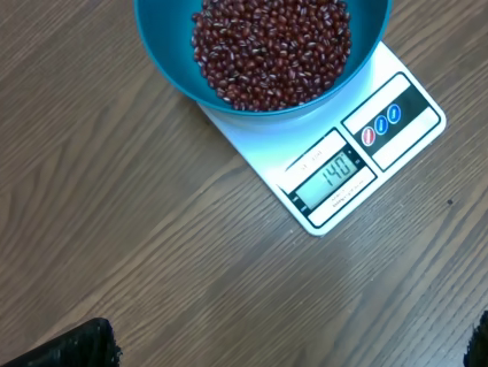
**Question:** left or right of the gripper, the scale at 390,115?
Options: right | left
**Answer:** right

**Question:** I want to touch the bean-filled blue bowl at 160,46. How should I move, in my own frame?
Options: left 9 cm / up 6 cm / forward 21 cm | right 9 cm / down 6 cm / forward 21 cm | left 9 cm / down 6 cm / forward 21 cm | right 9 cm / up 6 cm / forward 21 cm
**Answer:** left 9 cm / up 6 cm / forward 21 cm

